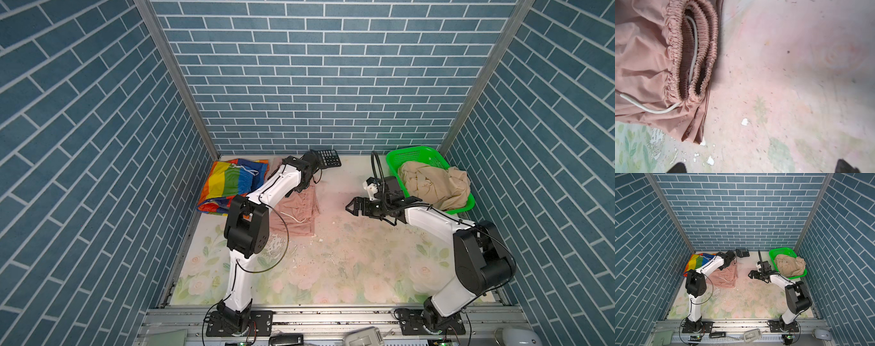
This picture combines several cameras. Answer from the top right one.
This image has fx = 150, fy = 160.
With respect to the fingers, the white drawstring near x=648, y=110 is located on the left.
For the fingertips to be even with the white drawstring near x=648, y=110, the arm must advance 12cm.
